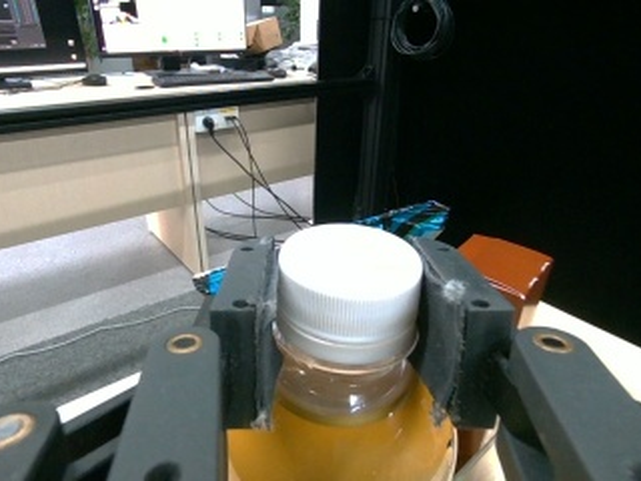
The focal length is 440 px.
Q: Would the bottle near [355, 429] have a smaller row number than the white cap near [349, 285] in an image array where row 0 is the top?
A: No
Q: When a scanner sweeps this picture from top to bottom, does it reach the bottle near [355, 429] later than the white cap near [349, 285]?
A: Yes
